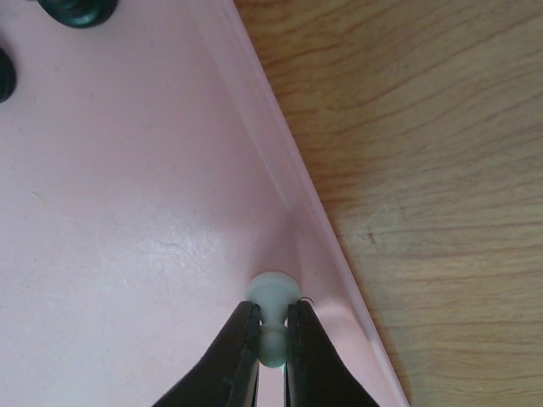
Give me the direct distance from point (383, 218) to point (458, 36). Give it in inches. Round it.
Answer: 2 inches
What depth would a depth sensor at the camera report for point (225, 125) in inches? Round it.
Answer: 3 inches
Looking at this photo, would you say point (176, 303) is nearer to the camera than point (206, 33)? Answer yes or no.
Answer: No
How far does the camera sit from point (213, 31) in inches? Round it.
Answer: 3 inches
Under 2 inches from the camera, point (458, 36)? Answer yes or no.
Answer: No
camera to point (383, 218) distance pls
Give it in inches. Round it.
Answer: 4 inches
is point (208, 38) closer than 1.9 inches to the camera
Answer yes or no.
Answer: No
